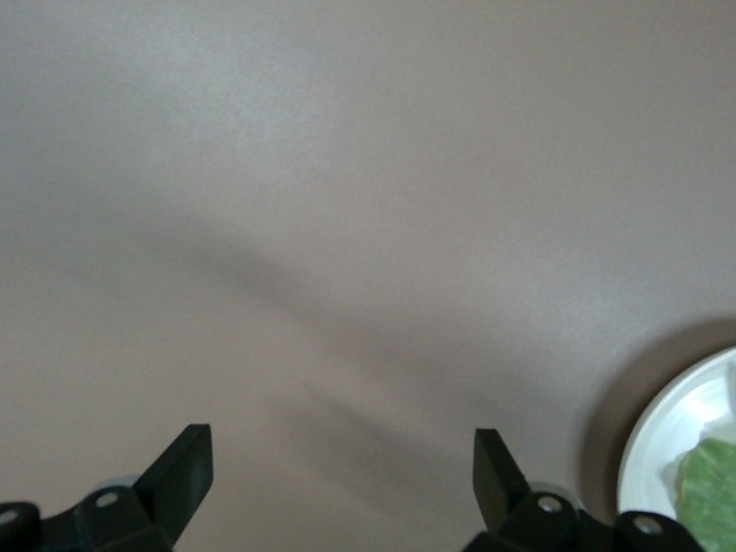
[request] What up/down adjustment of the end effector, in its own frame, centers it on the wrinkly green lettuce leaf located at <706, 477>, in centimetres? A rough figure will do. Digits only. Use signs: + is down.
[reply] +7
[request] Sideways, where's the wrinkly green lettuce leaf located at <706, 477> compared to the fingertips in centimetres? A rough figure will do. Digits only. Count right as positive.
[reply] +22
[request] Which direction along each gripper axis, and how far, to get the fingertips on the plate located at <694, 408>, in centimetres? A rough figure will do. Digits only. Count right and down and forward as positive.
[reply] (+21, +3, +11)
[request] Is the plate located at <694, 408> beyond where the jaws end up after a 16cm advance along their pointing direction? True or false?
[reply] False.
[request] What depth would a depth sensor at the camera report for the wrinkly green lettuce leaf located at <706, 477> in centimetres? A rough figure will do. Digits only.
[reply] 28
